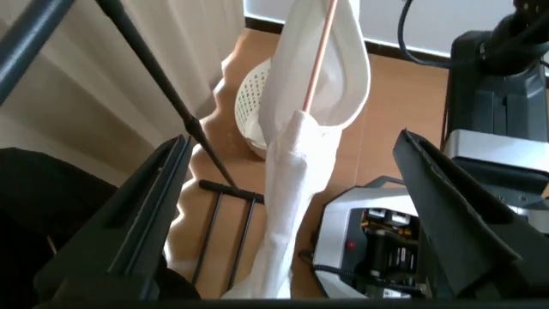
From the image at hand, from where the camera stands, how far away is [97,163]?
2.474 ft

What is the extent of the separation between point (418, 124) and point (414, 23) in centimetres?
50.7

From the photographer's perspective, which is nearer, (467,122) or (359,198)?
(467,122)

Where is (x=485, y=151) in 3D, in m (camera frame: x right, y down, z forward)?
(0.351, -0.005, 0.450)

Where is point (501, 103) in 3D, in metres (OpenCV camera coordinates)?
(0.397, -0.089, 0.474)

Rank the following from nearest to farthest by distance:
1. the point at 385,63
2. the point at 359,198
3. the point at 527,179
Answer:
the point at 527,179 → the point at 359,198 → the point at 385,63

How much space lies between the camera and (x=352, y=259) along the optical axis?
3.536 feet

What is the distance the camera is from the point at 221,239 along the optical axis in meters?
1.31

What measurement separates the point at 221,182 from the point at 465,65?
1123 millimetres

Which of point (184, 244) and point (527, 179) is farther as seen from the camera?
point (184, 244)

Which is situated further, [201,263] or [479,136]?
[201,263]

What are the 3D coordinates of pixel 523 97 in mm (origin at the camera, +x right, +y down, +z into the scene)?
(430, -98, 468)

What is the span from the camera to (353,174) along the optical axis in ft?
4.57

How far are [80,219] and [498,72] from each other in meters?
0.72

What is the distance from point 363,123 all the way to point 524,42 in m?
1.08

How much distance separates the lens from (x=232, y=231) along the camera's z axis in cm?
132.2

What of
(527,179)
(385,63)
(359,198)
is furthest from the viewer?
(385,63)

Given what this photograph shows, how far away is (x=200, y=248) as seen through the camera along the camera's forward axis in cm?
129.5

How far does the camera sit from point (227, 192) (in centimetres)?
137.1

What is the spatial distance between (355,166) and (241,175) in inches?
23.06

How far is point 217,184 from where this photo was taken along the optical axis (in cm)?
137.9

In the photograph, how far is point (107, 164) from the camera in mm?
798

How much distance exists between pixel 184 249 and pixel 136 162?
0.55 metres
